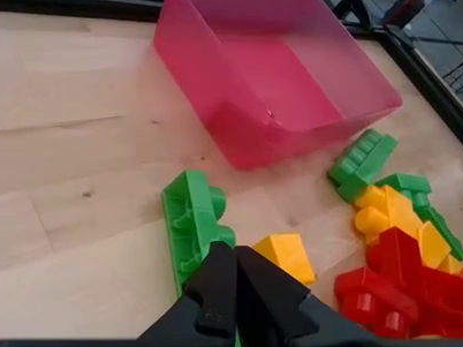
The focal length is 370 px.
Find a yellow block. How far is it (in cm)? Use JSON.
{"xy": [433, 244], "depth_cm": 36.7}
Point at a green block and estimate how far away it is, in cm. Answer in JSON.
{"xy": [427, 213], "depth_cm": 40.0}
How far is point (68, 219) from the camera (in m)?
0.236
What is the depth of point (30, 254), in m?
0.215
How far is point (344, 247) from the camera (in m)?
0.351
